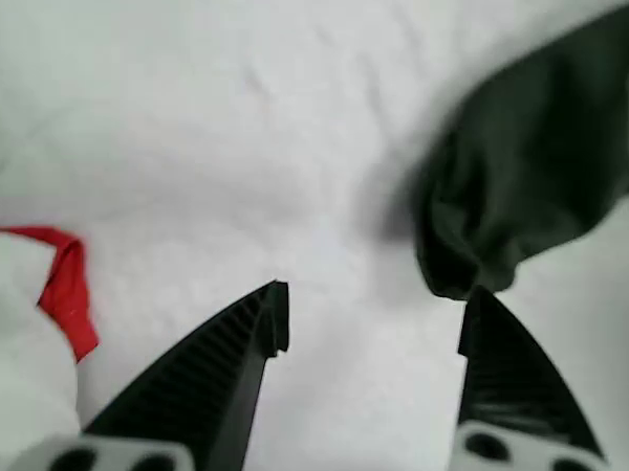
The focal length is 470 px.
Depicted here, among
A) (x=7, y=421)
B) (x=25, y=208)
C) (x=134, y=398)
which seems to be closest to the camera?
(x=134, y=398)

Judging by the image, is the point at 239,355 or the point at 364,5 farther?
the point at 364,5

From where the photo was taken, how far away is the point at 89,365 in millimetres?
209

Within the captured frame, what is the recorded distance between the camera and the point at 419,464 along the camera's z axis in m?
0.219

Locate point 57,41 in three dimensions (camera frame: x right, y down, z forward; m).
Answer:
(-0.090, -0.068, 0.165)

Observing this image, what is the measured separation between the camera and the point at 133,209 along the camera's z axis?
0.184 m

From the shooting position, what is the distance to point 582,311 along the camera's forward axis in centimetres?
19.2

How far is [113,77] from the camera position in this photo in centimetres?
16.8

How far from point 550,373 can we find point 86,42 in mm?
173

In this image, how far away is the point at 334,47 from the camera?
163 mm

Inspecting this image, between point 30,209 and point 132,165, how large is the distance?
0.045 meters

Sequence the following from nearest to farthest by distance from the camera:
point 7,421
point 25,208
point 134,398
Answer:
point 134,398 < point 7,421 < point 25,208

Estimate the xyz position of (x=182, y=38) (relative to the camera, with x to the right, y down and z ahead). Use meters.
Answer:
(-0.046, -0.068, 0.164)

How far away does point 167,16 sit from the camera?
0.531 feet

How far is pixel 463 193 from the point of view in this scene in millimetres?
173

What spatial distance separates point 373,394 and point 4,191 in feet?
0.562

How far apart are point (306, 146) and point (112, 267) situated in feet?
0.305

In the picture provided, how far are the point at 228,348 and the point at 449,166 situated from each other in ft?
0.347

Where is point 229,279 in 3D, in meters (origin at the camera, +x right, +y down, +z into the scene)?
(-0.035, 0.018, 0.193)

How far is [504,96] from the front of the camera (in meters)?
0.162

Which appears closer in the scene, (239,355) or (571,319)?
(239,355)

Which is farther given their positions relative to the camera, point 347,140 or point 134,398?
point 347,140
